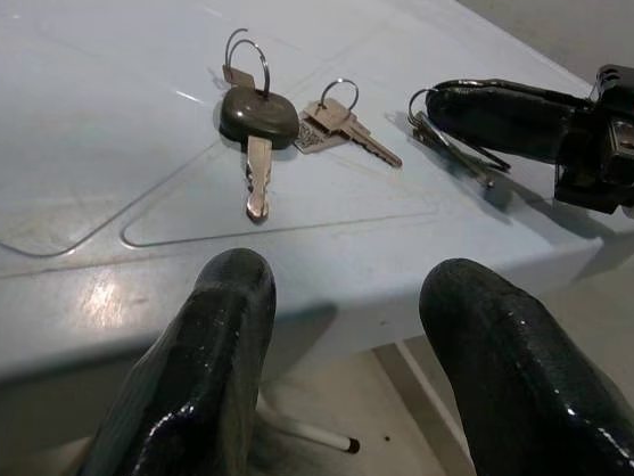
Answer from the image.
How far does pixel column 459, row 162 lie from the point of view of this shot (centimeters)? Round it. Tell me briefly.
Pixel column 459, row 162 has a depth from the camera of 25 cm.
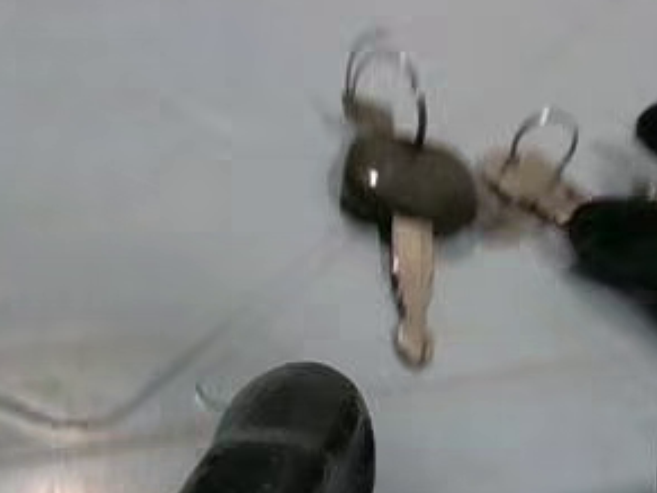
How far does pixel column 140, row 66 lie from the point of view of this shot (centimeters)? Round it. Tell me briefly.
Pixel column 140, row 66 has a depth from the camera of 23 cm.
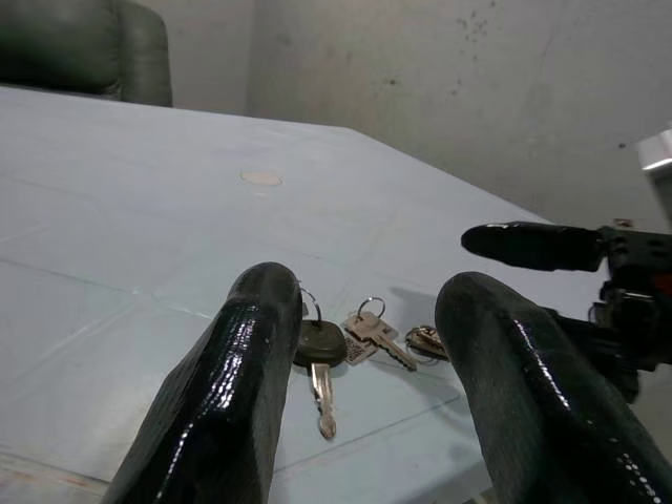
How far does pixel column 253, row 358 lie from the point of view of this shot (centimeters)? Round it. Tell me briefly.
Pixel column 253, row 358 has a depth from the camera of 6 cm.
